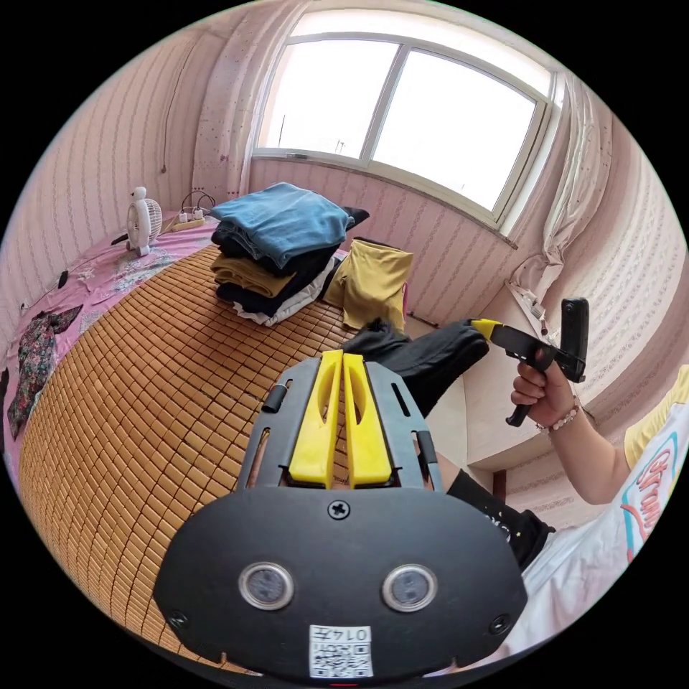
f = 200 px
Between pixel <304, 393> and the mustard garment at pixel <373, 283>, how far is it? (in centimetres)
About 46.9cm.
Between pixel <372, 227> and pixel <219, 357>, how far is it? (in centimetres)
About 118.9cm.
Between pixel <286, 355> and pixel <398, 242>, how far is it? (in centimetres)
About 112.5cm.
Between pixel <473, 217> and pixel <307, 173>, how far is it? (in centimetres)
About 105.6cm.
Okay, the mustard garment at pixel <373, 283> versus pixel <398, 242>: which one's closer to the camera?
That's the mustard garment at pixel <373, 283>.
